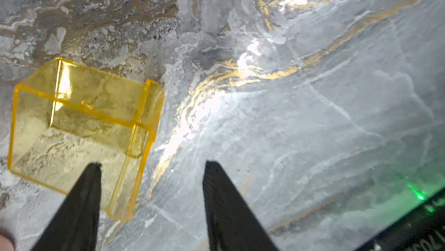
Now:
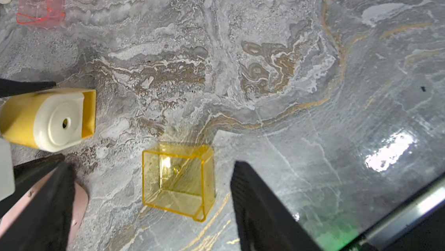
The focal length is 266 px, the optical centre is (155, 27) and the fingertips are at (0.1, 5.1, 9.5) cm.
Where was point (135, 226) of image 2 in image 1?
out of view
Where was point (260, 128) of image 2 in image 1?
[296, 73]
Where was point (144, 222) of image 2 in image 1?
[115, 246]
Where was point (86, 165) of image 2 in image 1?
out of view
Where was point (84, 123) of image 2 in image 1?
out of view
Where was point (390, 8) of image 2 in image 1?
out of view
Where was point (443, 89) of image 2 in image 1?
out of view
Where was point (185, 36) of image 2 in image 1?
out of view
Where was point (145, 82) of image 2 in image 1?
[51, 41]
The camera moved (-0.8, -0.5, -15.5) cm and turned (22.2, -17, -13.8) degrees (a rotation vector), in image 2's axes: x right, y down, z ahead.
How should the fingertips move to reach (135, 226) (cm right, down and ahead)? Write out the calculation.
In image 1: out of view, so can't triangulate
Depth ≈ 27.1 cm
Right of the camera ≈ -2.1 cm
Down from the camera ≈ 18.9 cm
Offset = (right, down, depth) - fingertips = (-2.1, 18.9, 27.1) - (0.1, 5.1, 9.5) = (-2.2, 13.8, 17.6) cm
Between the fingers? no
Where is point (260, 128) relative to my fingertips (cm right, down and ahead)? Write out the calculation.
In image 1: (296, 73)
Lens distortion: small
Without the rotation = (296, 73) rotated by (-22.2, 17, 13.8) degrees = (432, 292)
Parallax in x = 432 - 260 = 172 px
Pixels from centre = 432 - 155 = 277 px
Depth = (focal length × move right - pixels from centre × move ahead) / parallax = (266 × (-0.8) - 277 × (-15.5)) / 172 = (-212.8 - (-4293.5)) / 172 = 4080.7 / 172 = 23.7 cm
Right of the camera ≈ 9.4 cm
Down from the camera ≈ 8.4 cm
Offset = (right, down, depth) - fingertips = (9.4, 8.4, 23.7) - (0.1, 5.1, 9.5) = (9.3, 3.3, 14.2) cm
Between the fingers? no
